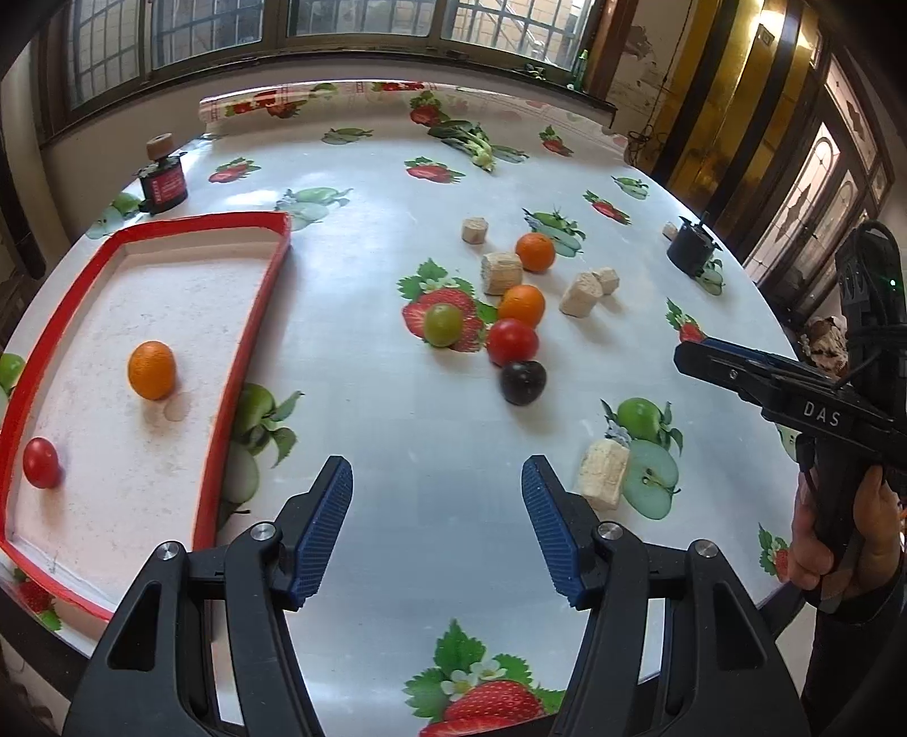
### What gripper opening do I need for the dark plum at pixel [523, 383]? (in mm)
28 millimeters

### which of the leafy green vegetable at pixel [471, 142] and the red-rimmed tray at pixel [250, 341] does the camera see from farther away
the leafy green vegetable

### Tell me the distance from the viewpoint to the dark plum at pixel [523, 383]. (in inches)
7.6 inches

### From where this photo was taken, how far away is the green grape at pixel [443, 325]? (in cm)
21.3 centimeters

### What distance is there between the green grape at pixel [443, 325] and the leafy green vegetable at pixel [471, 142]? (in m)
0.400 meters

